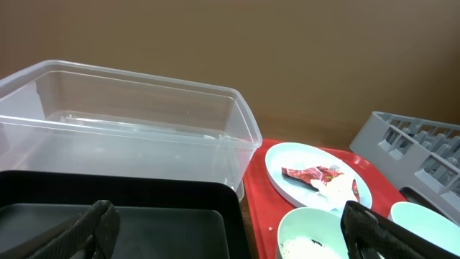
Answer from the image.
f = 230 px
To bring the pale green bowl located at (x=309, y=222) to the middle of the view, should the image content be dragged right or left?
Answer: left
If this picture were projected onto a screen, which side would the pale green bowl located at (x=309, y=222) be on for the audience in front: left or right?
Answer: right
